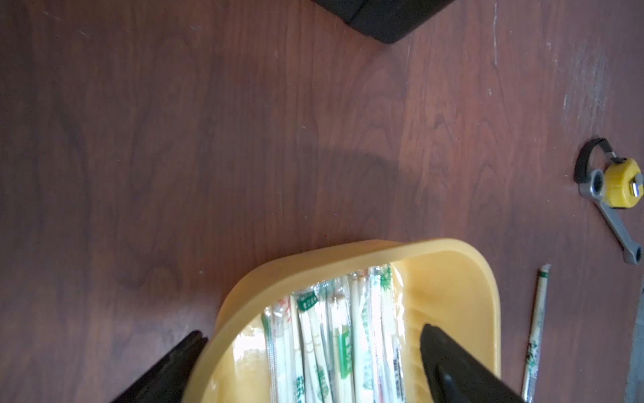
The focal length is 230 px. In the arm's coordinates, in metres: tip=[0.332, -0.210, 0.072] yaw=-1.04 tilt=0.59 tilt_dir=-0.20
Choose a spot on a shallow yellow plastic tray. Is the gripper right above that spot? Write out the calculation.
Shallow yellow plastic tray: pixel (446, 284)
Spot straight below the gripper: (287, 290)
Gap right in the image ≈ 0.097 m
Gap up in the image ≈ -0.001 m
Image right, in the arm's axes = (cos(yaw), sin(yaw)) = (cos(-1.04), sin(-1.04)) = (0.506, -0.862)
Image up, in the arm's axes = (-sin(yaw), cos(yaw)) = (0.862, 0.506)
Move = gap right * image right + gap up * image up = 0.097 * (0.506, -0.862) + (-0.001) * (0.862, 0.506) = (0.048, -0.084) m
New position = tip + move = (0.332, -0.210) + (0.048, -0.084) = (0.380, -0.294) m
Length of the move = sqrt(0.048^2 + (-0.084)^2) = 0.097 m
Lined up (within 0.02 m)? 0.097 >= 0.02, so no
